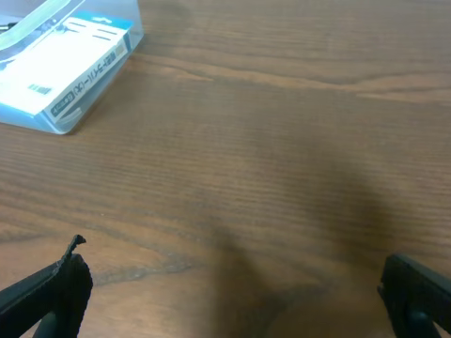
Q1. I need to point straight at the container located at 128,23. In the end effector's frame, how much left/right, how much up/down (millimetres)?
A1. The gripper should go 113 millimetres to the left and 77 millimetres up.

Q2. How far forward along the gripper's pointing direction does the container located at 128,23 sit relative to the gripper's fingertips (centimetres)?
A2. 28.2 centimetres or so.

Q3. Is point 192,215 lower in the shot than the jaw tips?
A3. No.

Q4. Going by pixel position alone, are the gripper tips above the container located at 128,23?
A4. No.

